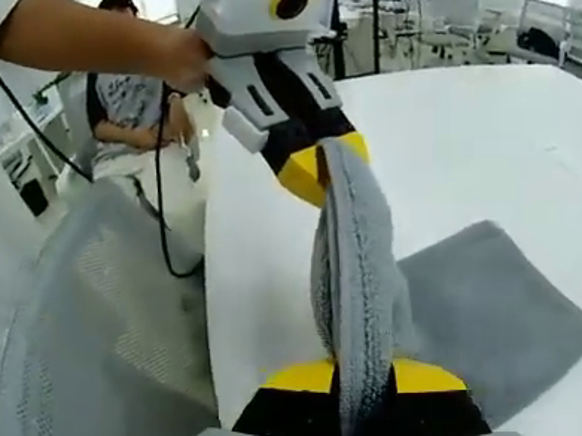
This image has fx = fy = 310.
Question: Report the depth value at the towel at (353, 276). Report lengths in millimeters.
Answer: 105 mm.

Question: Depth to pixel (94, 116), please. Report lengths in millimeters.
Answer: 1078 mm.

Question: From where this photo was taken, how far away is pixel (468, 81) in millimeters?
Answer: 686 mm.

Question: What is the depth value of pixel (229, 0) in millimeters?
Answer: 147 mm.

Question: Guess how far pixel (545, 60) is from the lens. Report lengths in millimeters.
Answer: 1633 mm.

